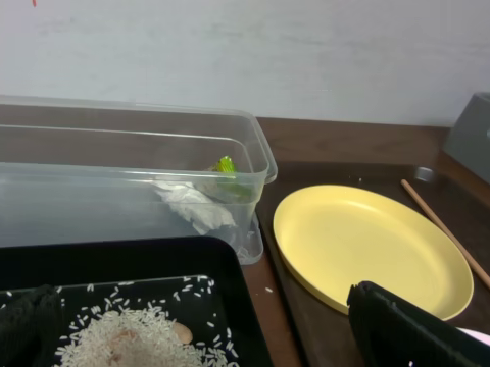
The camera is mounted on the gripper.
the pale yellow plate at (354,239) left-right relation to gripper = Right
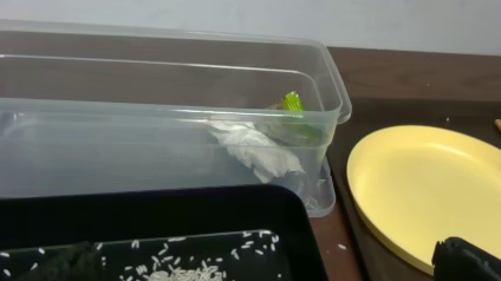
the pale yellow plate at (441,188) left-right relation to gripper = Right
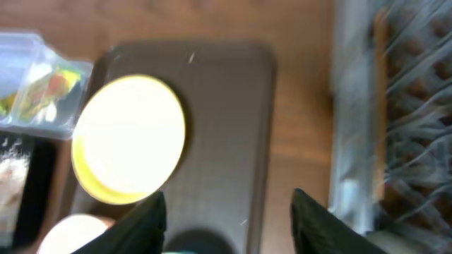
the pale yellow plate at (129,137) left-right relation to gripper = Left
